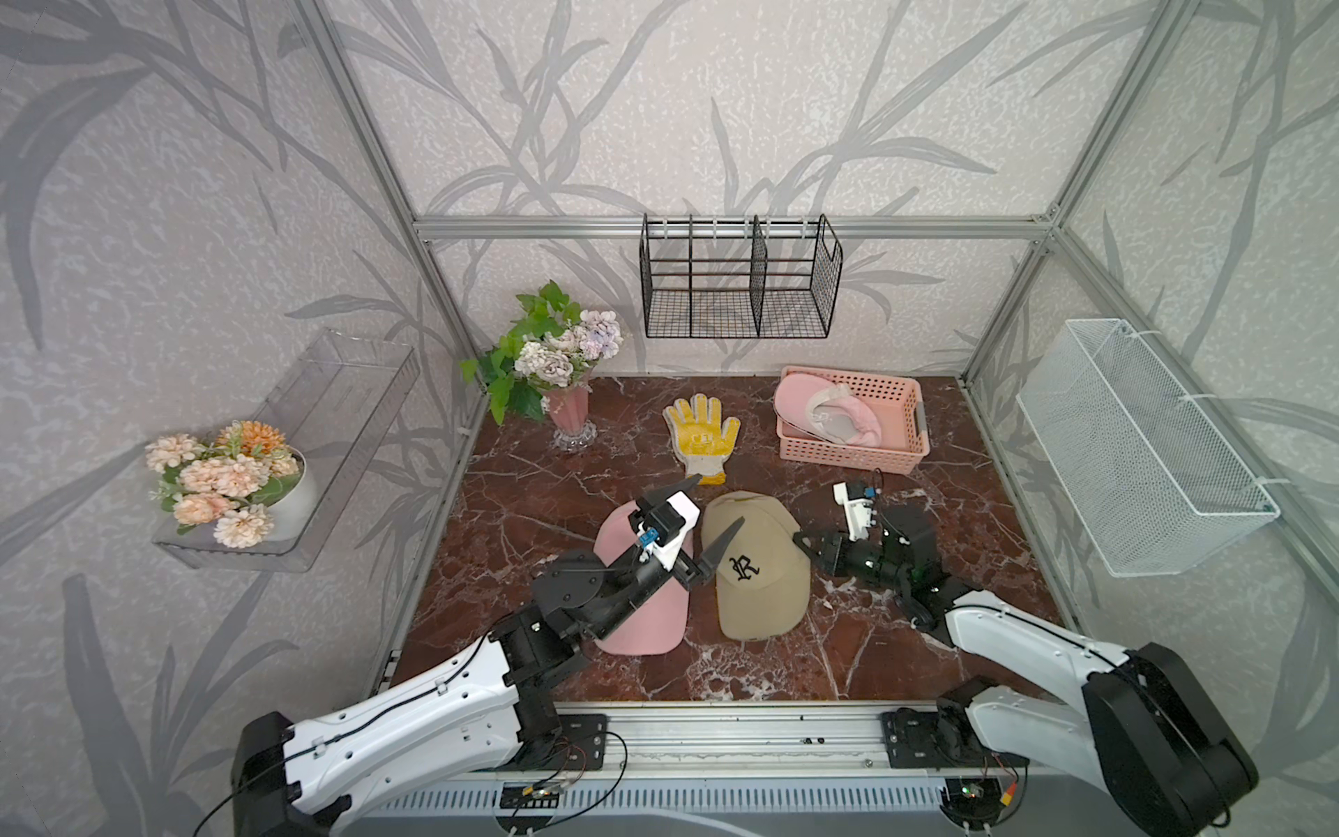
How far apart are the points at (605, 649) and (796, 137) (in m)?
0.899
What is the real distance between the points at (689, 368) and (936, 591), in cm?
77.1
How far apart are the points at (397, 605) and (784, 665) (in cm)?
70.0
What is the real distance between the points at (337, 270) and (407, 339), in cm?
20.2
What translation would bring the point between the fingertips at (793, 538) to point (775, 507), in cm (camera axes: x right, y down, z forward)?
-2.6, -4.6, 2.5
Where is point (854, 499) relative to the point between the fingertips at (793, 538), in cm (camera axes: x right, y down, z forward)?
8.2, -7.2, -6.0
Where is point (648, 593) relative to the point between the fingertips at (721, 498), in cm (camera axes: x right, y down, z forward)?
-8.1, 9.6, -5.1
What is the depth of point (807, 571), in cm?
82.0
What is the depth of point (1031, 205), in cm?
95.2
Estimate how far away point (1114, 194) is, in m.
0.851
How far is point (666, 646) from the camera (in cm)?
83.1
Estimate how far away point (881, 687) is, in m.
0.805
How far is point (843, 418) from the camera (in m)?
1.100
